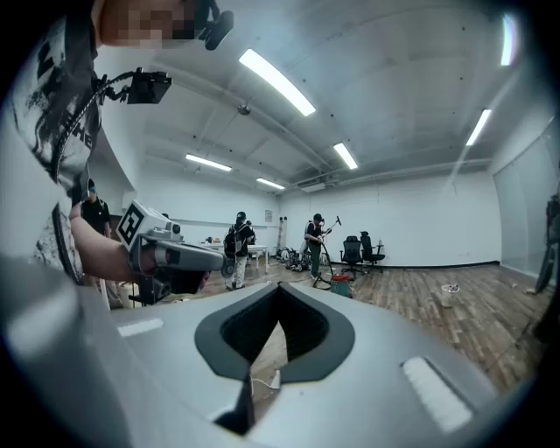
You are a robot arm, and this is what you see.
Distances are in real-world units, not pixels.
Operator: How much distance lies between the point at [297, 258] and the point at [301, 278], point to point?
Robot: Best guess: 2.11 m.
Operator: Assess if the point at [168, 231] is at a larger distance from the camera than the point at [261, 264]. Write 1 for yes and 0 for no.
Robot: 0
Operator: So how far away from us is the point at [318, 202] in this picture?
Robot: Maybe 5.34 m.
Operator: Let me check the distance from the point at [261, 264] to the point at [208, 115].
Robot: I get 4.71 m.
